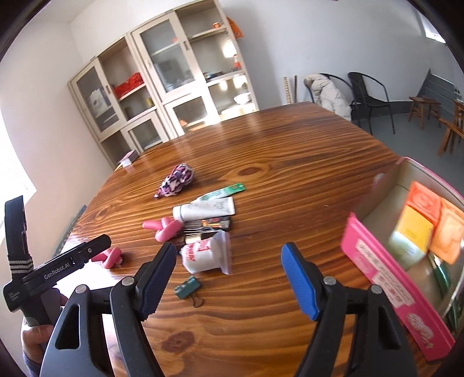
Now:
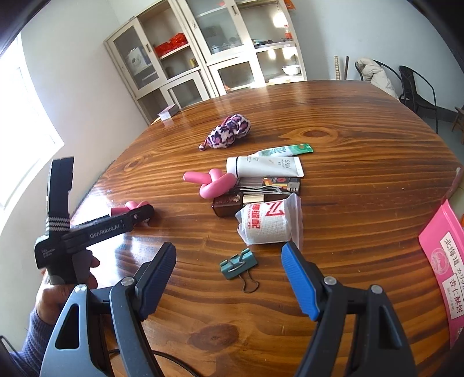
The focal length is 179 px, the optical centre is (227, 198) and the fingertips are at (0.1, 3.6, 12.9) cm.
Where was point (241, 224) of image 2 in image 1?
[183, 259]
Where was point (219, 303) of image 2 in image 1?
[177, 317]
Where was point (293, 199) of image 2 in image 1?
[220, 235]
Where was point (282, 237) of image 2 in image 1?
[212, 265]
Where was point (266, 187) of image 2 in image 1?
[203, 228]
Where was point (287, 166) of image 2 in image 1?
[221, 207]
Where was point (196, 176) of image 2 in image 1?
[152, 224]
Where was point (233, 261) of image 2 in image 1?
[183, 286]
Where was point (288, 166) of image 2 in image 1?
[221, 207]
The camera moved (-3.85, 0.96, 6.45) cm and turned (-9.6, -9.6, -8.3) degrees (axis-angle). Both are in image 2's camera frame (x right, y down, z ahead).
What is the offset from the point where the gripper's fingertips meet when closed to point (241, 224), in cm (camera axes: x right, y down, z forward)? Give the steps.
Match in image 1: (183, 259)
Lens distortion: too large to triangulate
Depth by eye ≈ 16.2 cm
Right of the camera = (x - centre x) · depth / focal length = (241 - 227) · 16.2 / 179 = 1.3 cm
Down from the camera = (y - centre y) · depth / focal length = (224 - 198) · 16.2 / 179 = 2.4 cm
From the fingertips = (right, down, depth) - fingertips = (1.3, 2.4, 16.2) - (0.1, 3.6, 12.9) = (1.2, -1.2, 3.3) cm
Between the fingers? no
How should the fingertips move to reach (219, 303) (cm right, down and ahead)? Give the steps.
Match in image 1: (177, 317)
Lens distortion: too large to triangulate
Depth by eye ≈ 14.2 cm
Right of the camera ≈ -0.8 cm
Down from the camera ≈ 9.6 cm
From the fingertips = (right, down, depth) - fingertips = (-0.8, 9.6, 14.2) - (0.1, 3.6, 12.9) = (-0.9, 6.0, 1.3) cm
Between the fingers? no
